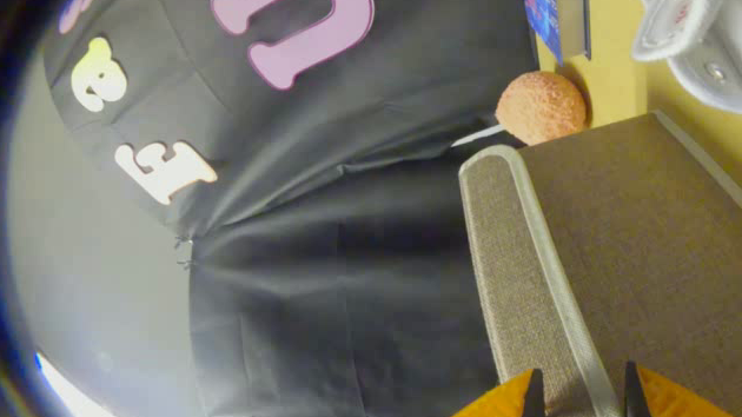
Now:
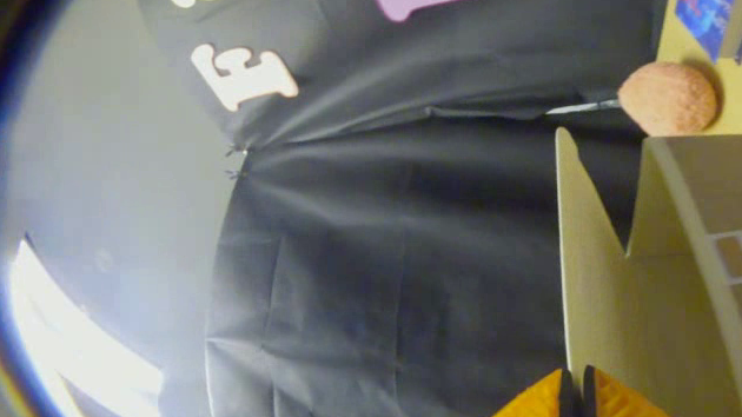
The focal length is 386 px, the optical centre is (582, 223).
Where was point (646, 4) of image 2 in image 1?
[516, 16]
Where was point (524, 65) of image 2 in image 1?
[415, 104]
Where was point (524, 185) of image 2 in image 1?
[443, 223]
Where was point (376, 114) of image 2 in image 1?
[295, 180]
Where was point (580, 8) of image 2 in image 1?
[450, 37]
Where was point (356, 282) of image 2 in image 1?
[313, 346]
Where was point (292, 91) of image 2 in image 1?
[212, 175]
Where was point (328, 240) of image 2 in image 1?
[279, 312]
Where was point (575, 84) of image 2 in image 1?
[472, 111]
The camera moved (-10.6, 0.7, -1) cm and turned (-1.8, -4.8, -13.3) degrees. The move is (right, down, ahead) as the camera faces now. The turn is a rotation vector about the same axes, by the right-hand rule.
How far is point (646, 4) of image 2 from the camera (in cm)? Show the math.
Same point in image 1: (516, 16)
Lens distortion: too large to triangulate
Estimated depth: about 73.0 cm
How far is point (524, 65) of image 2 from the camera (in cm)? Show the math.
Same point in image 1: (415, 104)
Lens distortion: too large to triangulate
Estimated depth: about 87.5 cm
